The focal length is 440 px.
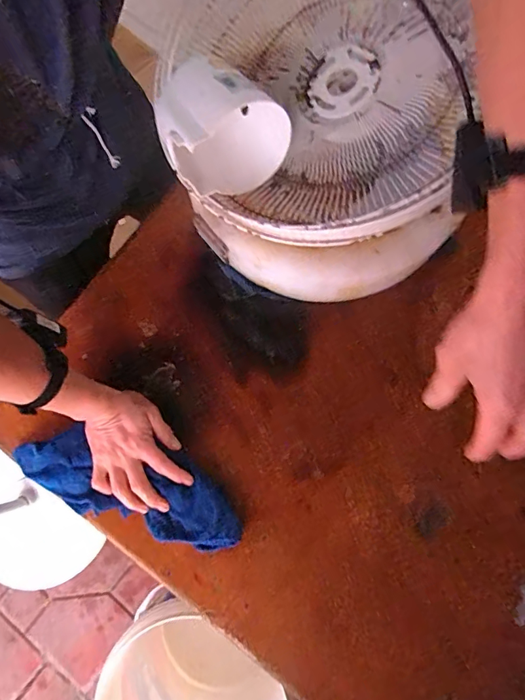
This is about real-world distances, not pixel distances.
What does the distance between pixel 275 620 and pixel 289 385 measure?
309mm

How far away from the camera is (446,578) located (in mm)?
587

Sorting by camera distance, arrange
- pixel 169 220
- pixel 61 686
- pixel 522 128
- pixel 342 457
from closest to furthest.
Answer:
1. pixel 522 128
2. pixel 342 457
3. pixel 169 220
4. pixel 61 686

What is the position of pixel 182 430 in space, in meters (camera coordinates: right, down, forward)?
(-0.115, 0.115, 0.632)

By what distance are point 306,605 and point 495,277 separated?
0.49 meters

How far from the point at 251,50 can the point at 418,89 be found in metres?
0.26

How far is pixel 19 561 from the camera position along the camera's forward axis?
1.01 meters

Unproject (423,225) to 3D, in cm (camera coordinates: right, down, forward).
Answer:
(21.4, -16.6, 58.3)

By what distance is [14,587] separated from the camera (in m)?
1.01

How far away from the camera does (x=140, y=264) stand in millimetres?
678

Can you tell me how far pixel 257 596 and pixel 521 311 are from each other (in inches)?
19.06

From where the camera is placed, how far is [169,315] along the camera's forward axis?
67.1 cm

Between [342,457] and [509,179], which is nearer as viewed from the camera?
[509,179]

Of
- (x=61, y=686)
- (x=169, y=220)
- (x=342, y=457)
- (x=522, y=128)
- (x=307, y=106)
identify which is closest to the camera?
(x=522, y=128)

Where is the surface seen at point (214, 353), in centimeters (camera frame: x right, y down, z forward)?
(-7.3, 0.5, 66.5)

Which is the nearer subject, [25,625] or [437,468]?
[437,468]

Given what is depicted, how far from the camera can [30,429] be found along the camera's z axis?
0.63 metres

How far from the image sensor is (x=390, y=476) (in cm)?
61.5

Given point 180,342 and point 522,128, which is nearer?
point 522,128

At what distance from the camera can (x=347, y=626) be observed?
1.930ft

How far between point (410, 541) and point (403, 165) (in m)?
0.48

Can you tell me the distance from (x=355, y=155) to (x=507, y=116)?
0.894 feet

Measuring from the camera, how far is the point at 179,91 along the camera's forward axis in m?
0.48
